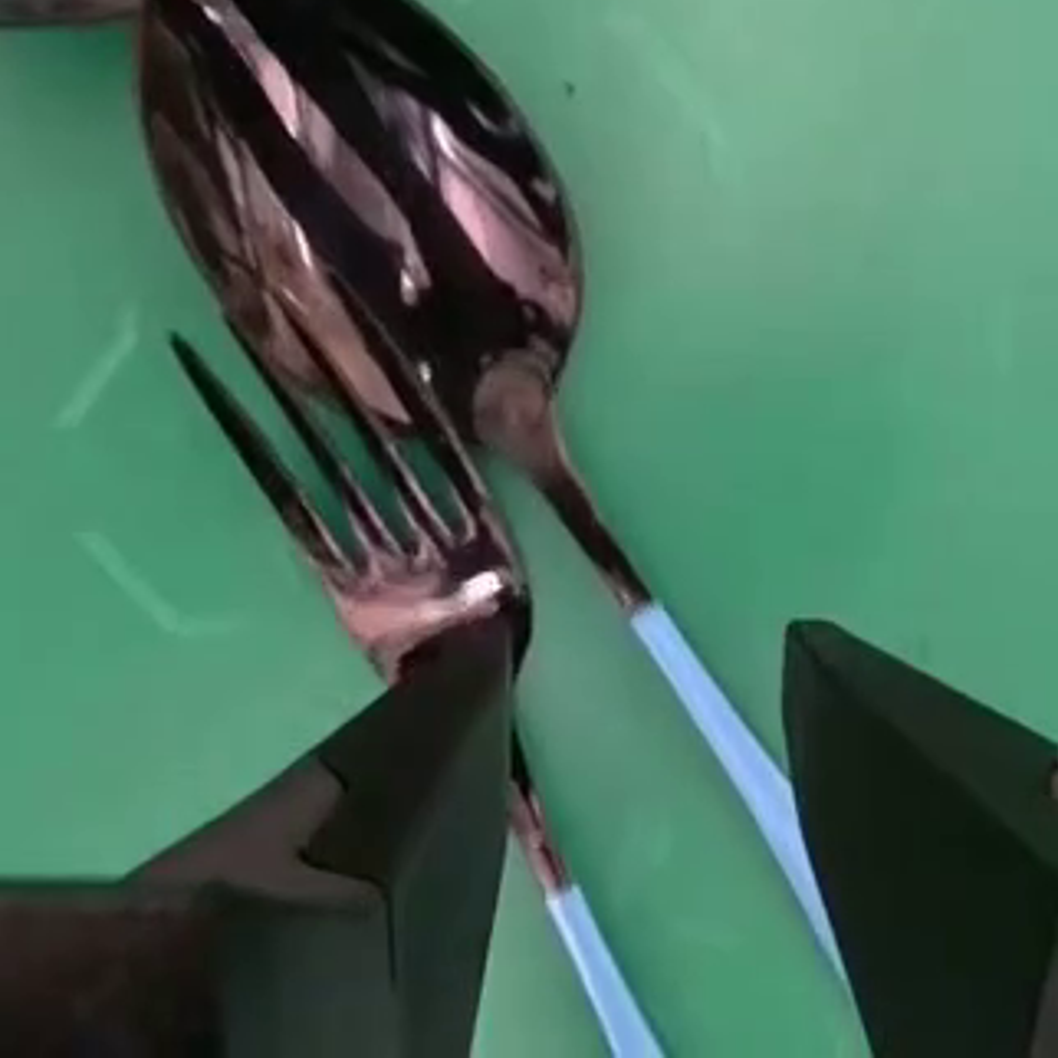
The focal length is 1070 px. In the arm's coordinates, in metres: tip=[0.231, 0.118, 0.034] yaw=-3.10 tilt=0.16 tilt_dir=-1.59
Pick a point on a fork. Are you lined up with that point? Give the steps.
Fork: pixel (356, 517)
Spot straight below the gripper: (627, 554)
Gap right in the picture ~ -0.036 m
Gap up in the picture ~ 0.005 m
Picture right, in the arm's axes = (cos(yaw), sin(yaw)) = (cos(-3.10), sin(-3.10)) = (-0.999, -0.042)
Picture up, in the arm's axes = (-sin(yaw), cos(yaw)) = (0.042, -0.999)
Move = gap right * picture right + gap up * picture up = -0.036 * (-0.999, -0.042) + 0.005 * (0.042, -0.999) = (0.036, -0.003) m
New position = tip + move = (0.231, 0.118) + (0.036, -0.003) = (0.267, 0.115) m
Distance to move = sqrt(0.036**2 + (-0.003)**2) = 0.036 m
Lined up (within 0.02 m)? 0.036 >= 0.02, so no
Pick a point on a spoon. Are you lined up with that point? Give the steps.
Spoon: pixel (356, 188)
Spot straight below the gripper: (627, 554)
Gap right in the picture ~ -0.033 m
Gap up in the picture ~ 0.047 m
Picture right, in the arm's axes = (cos(yaw), sin(yaw)) = (cos(-3.10), sin(-3.10)) = (-0.999, -0.042)
Picture up, in the arm's axes = (-sin(yaw), cos(yaw)) = (0.042, -0.999)
Move = gap right * picture right + gap up * picture up = -0.033 * (-0.999, -0.042) + 0.047 * (0.042, -0.999) = (0.035, -0.046) m
New position = tip + move = (0.231, 0.118) + (0.035, -0.046) = (0.266, 0.072) m
Distance to move = sqrt(0.035**2 + (-0.046)**2) = 0.058 m
Lined up (within 0.02 m)? 0.058 >= 0.02, so no
